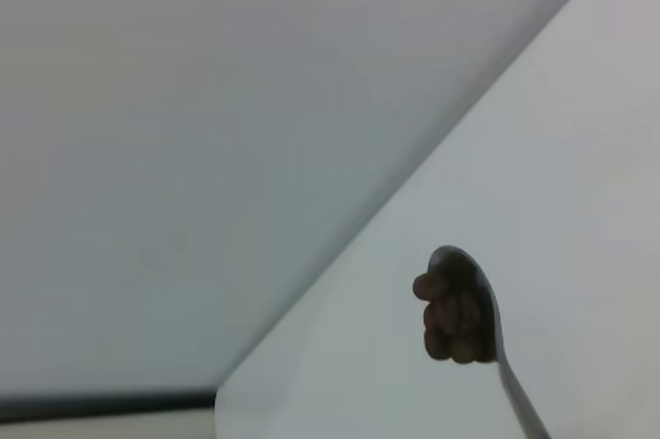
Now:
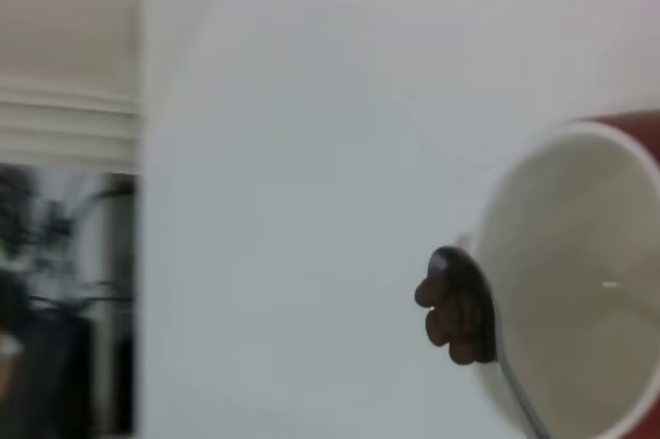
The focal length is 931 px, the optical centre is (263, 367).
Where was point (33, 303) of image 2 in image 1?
out of view
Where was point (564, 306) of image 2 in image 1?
out of view
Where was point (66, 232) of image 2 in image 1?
out of view
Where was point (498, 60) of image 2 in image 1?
out of view
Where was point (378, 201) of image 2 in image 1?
out of view
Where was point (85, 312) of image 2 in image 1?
out of view
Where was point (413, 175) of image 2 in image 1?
out of view
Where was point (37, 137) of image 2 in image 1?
out of view
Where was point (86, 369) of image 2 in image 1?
out of view
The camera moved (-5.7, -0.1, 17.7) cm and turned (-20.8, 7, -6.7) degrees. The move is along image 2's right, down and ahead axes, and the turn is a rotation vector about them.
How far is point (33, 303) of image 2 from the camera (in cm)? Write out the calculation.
In image 1: out of view, so can't triangulate
Depth by eye ≈ 151.8 cm
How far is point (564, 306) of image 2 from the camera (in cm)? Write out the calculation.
In image 1: out of view, so can't triangulate
Depth by eye ≈ 25.6 cm
